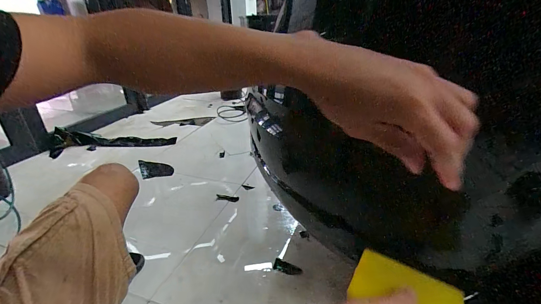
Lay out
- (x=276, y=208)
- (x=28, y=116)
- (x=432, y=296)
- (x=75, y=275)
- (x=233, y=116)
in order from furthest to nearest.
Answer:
(x=233, y=116)
(x=28, y=116)
(x=276, y=208)
(x=75, y=275)
(x=432, y=296)

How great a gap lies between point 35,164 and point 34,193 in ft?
0.510

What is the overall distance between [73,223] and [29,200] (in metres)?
1.392

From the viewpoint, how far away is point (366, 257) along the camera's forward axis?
31.1 cm

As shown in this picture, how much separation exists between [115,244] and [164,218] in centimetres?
57.5

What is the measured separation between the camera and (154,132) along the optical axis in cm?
178.6

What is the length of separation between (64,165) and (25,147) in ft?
0.669

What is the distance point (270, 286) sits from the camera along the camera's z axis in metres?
0.785

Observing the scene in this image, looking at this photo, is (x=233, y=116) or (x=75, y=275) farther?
(x=233, y=116)

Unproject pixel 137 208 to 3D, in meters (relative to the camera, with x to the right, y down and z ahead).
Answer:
(-0.527, 0.223, 1.068)

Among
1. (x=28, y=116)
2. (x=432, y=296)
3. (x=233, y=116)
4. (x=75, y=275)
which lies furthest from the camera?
(x=233, y=116)

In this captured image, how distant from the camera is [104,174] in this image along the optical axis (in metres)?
0.496

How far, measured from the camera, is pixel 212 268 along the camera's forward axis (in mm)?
823

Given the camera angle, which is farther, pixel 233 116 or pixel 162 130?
pixel 233 116

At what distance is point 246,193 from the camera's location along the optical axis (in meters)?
1.193

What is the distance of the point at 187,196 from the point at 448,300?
1.045 metres

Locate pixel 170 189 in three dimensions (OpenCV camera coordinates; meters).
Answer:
(-0.444, 0.165, 1.202)

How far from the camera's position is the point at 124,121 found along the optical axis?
2.002 m

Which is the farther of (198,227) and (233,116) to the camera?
(233,116)

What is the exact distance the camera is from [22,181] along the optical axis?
1.415 m

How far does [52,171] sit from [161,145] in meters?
0.579

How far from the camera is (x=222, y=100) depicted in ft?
7.974

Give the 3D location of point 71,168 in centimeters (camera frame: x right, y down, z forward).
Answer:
(-112.4, 9.3, 153.2)
